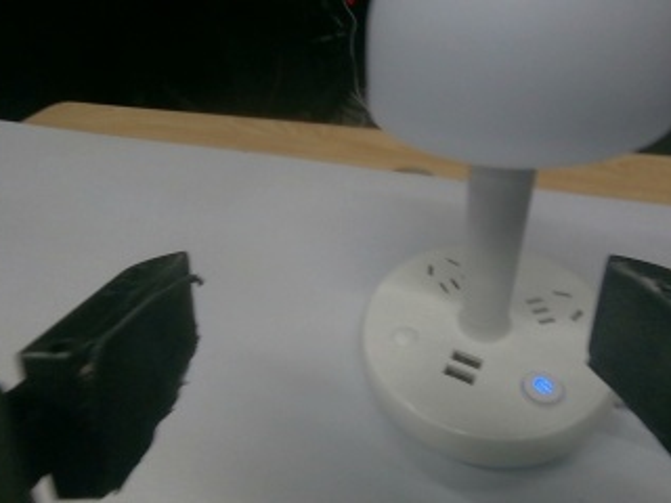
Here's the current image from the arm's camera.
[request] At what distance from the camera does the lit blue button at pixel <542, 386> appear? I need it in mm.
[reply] I'd estimate 187 millimetres.
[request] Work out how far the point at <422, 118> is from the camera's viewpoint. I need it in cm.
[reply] Close to 12.1 centimetres.
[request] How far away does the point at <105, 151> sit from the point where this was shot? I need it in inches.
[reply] Depth: 18.5 inches.
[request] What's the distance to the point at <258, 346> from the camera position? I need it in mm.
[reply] 260 millimetres.
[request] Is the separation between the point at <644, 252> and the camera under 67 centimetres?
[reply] yes
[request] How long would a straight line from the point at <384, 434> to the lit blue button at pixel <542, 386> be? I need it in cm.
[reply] Approximately 7.4 centimetres.
